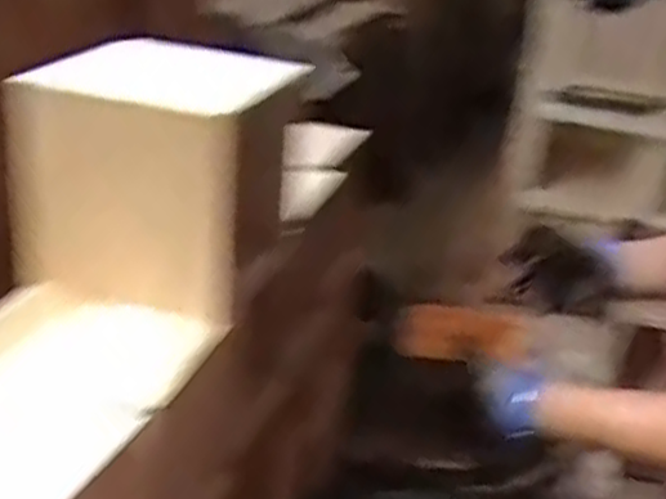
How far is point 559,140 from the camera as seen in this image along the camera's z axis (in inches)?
77.23

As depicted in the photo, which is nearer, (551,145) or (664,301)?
(664,301)

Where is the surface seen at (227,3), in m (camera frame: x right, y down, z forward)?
(-0.267, -0.624, 2.407)

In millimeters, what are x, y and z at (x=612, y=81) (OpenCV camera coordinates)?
(567, -342, 1967)

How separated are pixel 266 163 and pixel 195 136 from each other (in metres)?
0.123

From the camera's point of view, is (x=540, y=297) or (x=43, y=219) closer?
(x=43, y=219)

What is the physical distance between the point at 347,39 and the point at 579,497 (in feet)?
5.042

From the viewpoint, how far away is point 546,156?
2056mm

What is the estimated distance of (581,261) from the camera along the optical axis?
1.002 m

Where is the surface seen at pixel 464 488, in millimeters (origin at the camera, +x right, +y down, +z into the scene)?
(146, 266, 1070)

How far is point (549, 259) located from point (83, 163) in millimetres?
613

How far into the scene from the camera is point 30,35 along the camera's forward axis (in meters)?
0.790

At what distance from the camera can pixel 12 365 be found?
0.494 metres

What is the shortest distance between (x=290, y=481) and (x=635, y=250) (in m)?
0.526

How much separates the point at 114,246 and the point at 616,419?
50.7cm

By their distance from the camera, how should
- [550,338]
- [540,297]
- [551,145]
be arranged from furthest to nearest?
[551,145] → [550,338] → [540,297]

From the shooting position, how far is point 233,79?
0.592 metres

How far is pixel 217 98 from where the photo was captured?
0.600m

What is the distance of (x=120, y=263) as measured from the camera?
1.728 ft

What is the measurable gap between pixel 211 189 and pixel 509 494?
685 millimetres

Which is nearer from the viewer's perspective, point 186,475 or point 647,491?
point 186,475

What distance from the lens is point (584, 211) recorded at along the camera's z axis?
1.898 m

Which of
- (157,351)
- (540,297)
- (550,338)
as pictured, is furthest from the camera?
(550,338)
